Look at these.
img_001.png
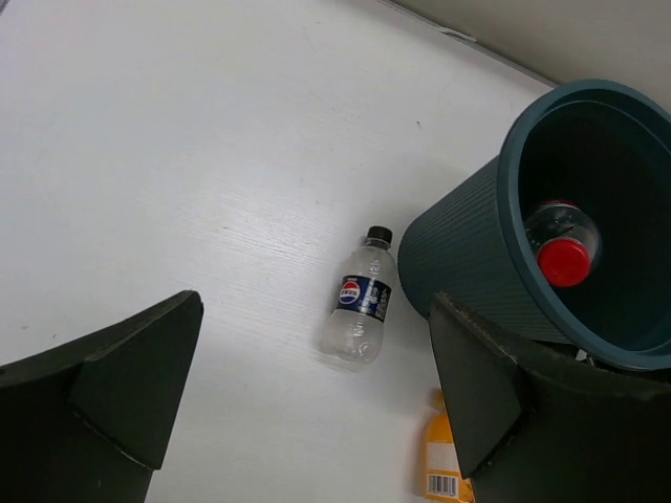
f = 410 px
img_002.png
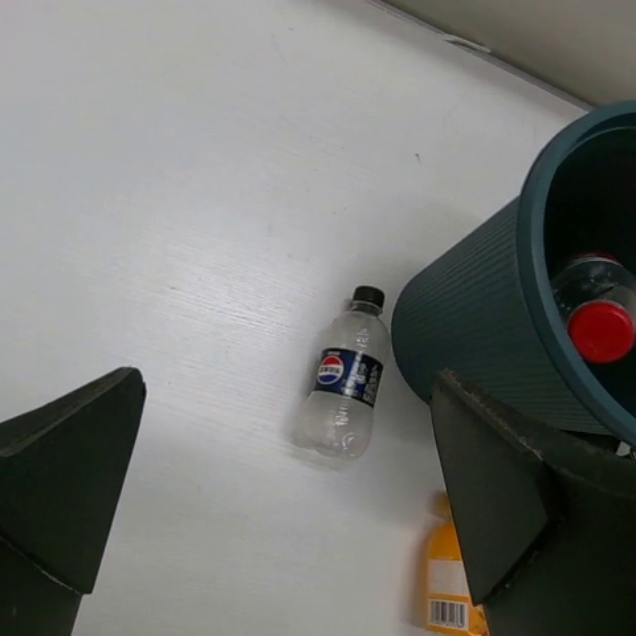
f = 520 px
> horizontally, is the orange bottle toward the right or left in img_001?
right
